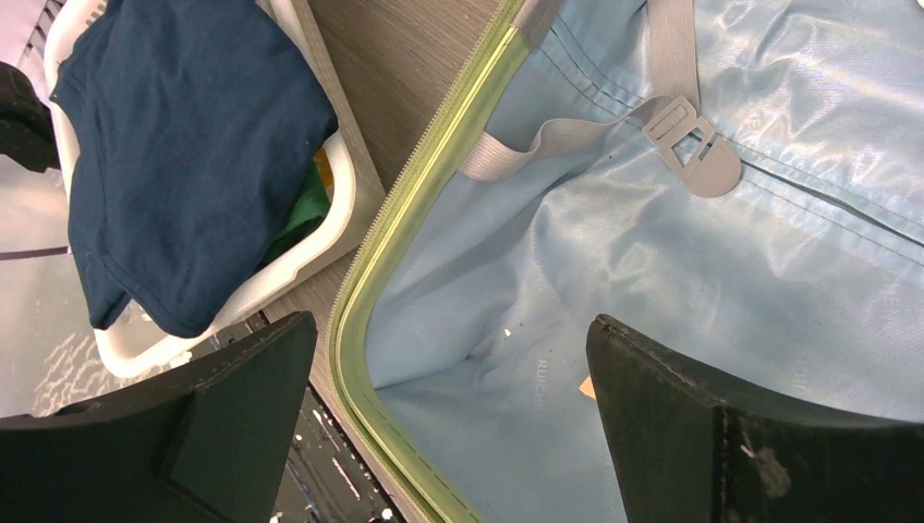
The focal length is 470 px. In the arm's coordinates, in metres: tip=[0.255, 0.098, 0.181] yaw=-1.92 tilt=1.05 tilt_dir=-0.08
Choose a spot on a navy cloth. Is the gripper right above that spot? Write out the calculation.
Navy cloth: at (191, 98)
Spot straight below the gripper: (561, 324)
Offset right in the picture ≈ -0.187 m
Offset up in the picture ≈ 0.134 m
Picture right, in the arm's axes = (cos(yaw), sin(yaw)) = (cos(-1.92), sin(-1.92)) = (-0.342, -0.940)
Picture up, in the arm's axes = (-sin(yaw), cos(yaw)) = (0.940, -0.342)
Move = offset right × picture right + offset up × picture up = -0.187 × (-0.342, -0.940) + 0.134 × (0.940, -0.342) = (0.190, 0.130) m
Target = tip + move = (0.255, 0.098) + (0.190, 0.130) = (0.445, 0.228) m
Length of the move = √(0.190² + 0.130²) = 0.230 m
Lined up (within 0.02 m)? 0.230 ≥ 0.02, so no
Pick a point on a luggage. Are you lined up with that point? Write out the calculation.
Luggage: at (732, 236)
Spot straight below the gripper: (561, 324)
Offset right in the picture ≈ 0.098 m
Offset up in the picture ≈ 0.047 m
Picture right, in the arm's axes = (cos(yaw), sin(yaw)) = (cos(-1.92), sin(-1.92)) = (-0.342, -0.940)
Picture up, in the arm's axes = (-sin(yaw), cos(yaw)) = (0.940, -0.342)
Move = offset right × picture right + offset up × picture up = 0.098 × (-0.342, -0.940) + 0.047 × (0.940, -0.342) = (0.011, -0.108) m
Target = tip + move = (0.255, 0.098) + (0.011, -0.108) = (0.266, -0.010) m
Length of the move = √(0.011² + (-0.108)²) = 0.109 m
Lined up (within 0.02 m)? 0.109 ≥ 0.02, so no
